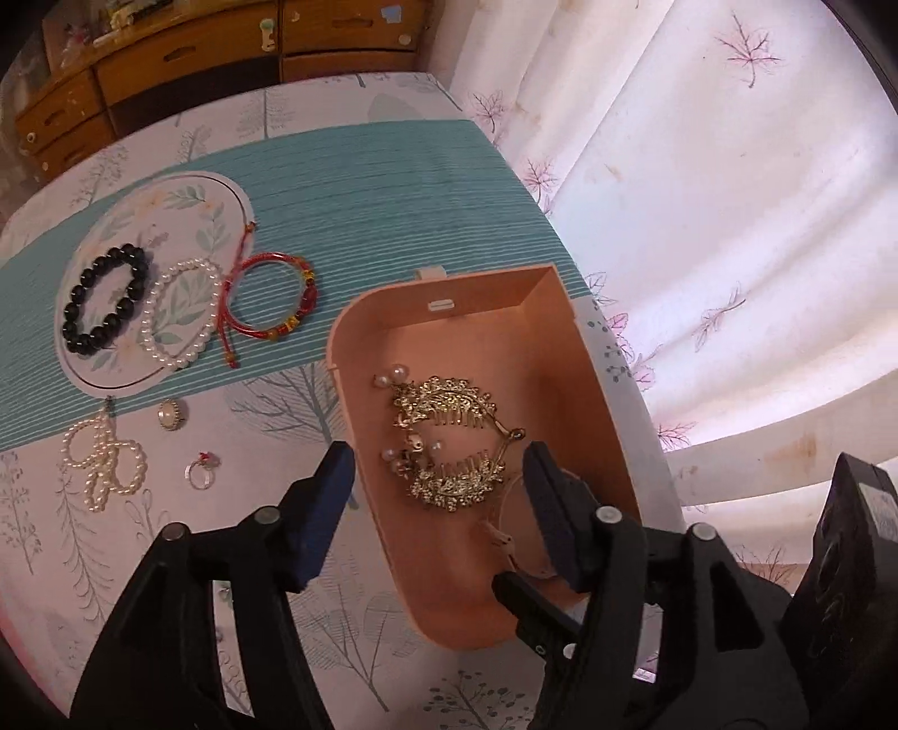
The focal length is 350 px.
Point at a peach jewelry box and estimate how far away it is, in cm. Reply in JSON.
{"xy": [500, 331], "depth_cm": 22.2}
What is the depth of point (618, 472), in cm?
16.2
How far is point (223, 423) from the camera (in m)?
0.163
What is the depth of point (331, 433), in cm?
17.8
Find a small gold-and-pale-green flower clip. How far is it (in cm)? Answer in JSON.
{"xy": [447, 401], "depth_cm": 19.3}
